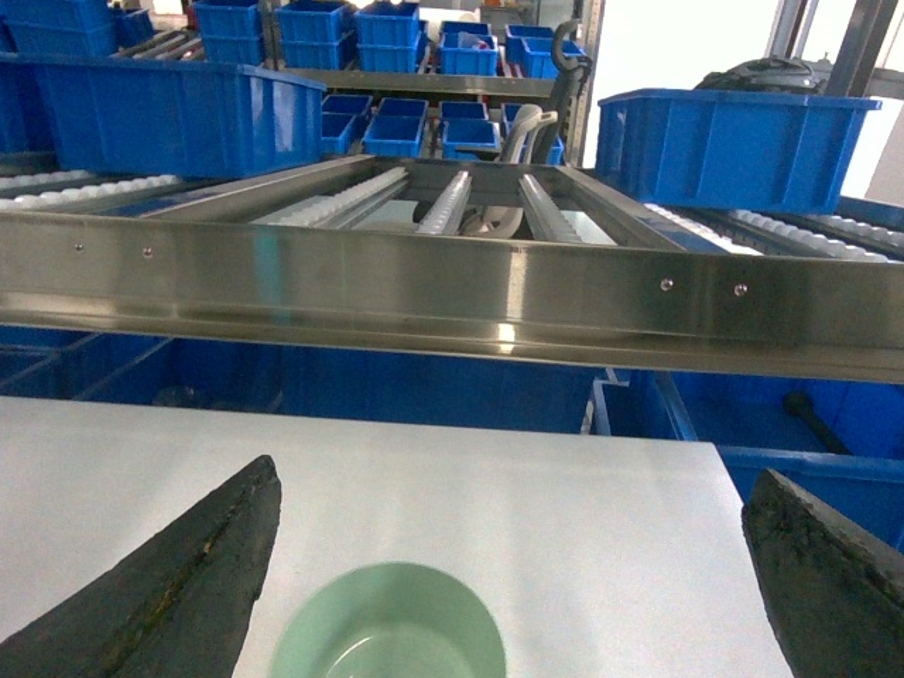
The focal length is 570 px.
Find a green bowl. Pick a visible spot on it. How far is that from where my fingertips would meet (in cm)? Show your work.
Where the fingertips would meet: pixel (514, 477), depth ≈ 10.1 cm
Green bowl: pixel (389, 625), depth ≈ 35.0 cm
Forward = object depth - fingertip depth = 35.0 - 10.1 = 24.9 cm
Right of the fingertips ≈ -5.6 cm
Down from the fingertips ≈ 14.9 cm
Straight-line distance = sqrt(forward^2 + right^2 + down^2) = sqrt(24.9^2 + (-5.6)^2 + 14.9^2) = 29.6 cm
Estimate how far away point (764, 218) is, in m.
0.899
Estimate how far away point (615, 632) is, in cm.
36.0
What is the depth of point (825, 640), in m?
0.083
